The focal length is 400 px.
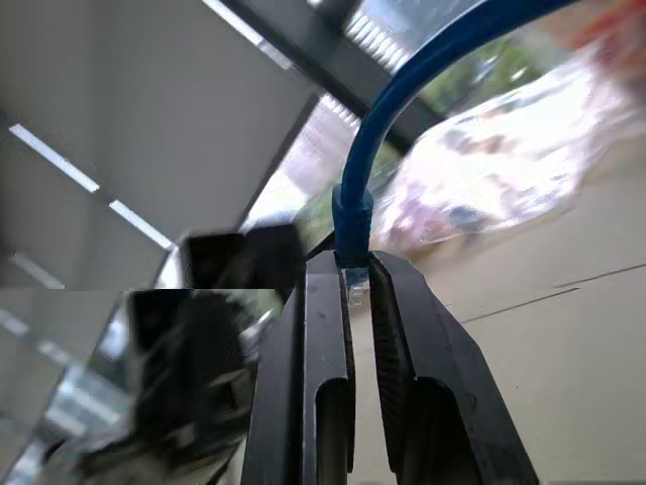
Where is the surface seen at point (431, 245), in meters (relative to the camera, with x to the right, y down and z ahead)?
(0.131, 0.003, 0.460)

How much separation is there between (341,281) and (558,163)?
1.100 feet

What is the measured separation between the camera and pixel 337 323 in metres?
0.068

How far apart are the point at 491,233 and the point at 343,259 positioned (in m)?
0.317

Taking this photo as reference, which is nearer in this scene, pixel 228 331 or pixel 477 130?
pixel 228 331

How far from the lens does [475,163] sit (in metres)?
0.427

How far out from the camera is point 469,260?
377mm

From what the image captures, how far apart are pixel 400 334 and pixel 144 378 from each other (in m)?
0.132

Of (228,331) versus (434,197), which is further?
(434,197)

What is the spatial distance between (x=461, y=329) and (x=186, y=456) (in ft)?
0.517

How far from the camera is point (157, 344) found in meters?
0.161

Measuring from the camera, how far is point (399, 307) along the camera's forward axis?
0.072 metres

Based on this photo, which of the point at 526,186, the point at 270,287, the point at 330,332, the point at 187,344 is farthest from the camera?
the point at 526,186

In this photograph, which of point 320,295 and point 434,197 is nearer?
point 320,295

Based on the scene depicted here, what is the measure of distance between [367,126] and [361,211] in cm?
1.8

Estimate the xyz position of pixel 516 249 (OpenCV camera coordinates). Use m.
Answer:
(0.164, 0.005, 0.328)

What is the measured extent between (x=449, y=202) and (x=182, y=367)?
1.148 ft

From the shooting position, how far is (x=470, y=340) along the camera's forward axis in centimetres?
6.8

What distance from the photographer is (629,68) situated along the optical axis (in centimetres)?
27.9

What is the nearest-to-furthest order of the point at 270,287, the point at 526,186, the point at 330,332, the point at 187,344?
the point at 330,332 → the point at 187,344 → the point at 270,287 → the point at 526,186

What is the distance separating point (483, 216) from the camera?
38.3 centimetres

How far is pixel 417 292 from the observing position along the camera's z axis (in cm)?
7.7

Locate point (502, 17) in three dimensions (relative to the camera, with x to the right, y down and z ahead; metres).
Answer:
(0.029, -0.035, 0.061)
